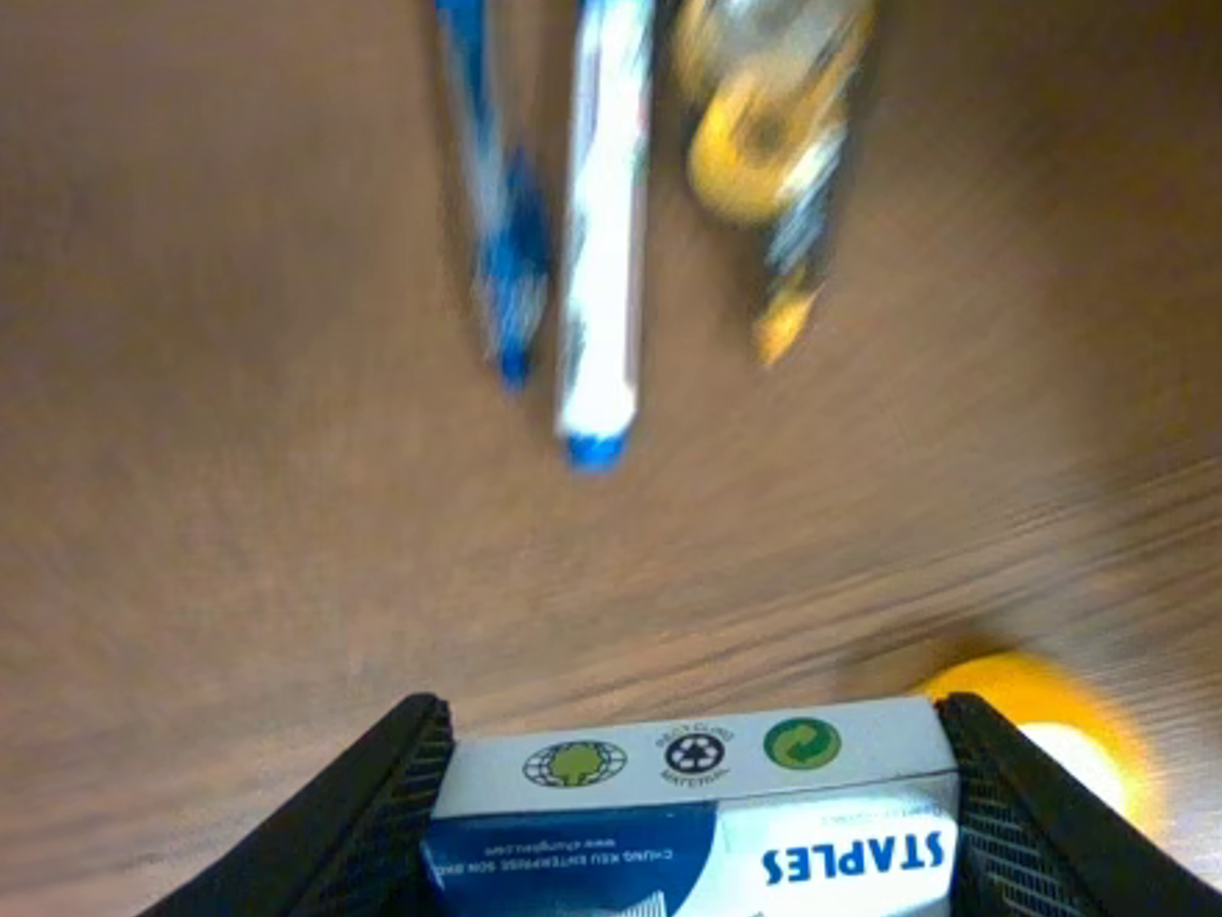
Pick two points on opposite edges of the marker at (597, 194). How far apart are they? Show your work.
Physical size ≈ 1.6 cm
Edges: (570, 193), (642, 196)
Apparent size = √((642 − 570)² + (196 − 193)²) = 72 px
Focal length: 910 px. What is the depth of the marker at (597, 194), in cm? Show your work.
Depth = focal length × physical size ÷ apparent size = 910 × 1.6 ÷ 72 = 20.2 cm
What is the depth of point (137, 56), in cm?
20.9
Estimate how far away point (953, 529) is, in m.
0.212
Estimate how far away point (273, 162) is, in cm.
20.9
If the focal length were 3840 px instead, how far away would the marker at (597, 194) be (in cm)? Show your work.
Depth = focal length × physical size ÷ apparent size = 3840 × 1.6 ÷ 72 = 85.3 cm
